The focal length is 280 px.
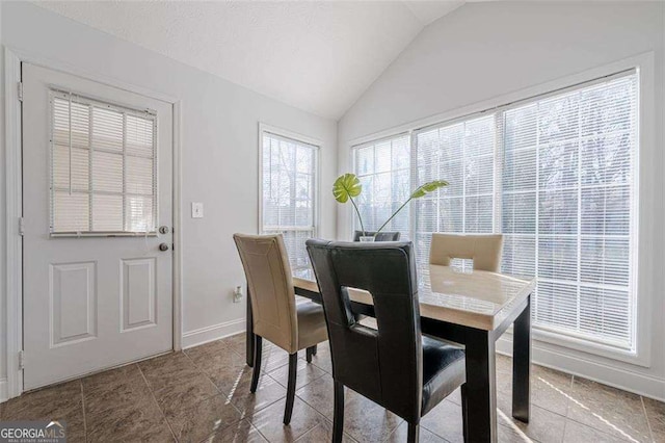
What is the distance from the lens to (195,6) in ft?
6.75

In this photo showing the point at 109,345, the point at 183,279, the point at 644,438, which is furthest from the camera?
the point at 183,279

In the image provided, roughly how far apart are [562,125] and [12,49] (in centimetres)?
372

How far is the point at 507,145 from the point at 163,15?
2885 mm

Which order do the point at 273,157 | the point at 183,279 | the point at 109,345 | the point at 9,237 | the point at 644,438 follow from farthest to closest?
the point at 273,157 > the point at 183,279 > the point at 109,345 > the point at 9,237 > the point at 644,438

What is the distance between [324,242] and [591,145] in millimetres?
2190

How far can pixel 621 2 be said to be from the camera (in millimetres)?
1802

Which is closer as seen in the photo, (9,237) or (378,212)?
(9,237)

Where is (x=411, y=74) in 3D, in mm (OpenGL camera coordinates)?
(858, 1587, -2980)

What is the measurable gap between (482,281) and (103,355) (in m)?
2.56

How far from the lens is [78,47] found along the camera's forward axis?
6.20 ft

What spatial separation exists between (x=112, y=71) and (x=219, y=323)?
7.24 ft

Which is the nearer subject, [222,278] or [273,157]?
[222,278]

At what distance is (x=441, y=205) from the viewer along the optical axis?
2785 millimetres

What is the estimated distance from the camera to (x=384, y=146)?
3336mm

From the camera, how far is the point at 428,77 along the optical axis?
9.30ft

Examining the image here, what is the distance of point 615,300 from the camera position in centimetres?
188

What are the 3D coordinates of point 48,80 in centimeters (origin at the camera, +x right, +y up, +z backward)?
(-183, 91, -178)

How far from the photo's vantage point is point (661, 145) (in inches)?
66.2

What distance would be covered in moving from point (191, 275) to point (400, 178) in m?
2.35

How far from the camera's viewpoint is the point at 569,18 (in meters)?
1.99

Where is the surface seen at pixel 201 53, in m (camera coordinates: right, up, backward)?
(-1.12, 1.43, -2.35)

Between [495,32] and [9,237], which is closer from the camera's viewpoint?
[9,237]
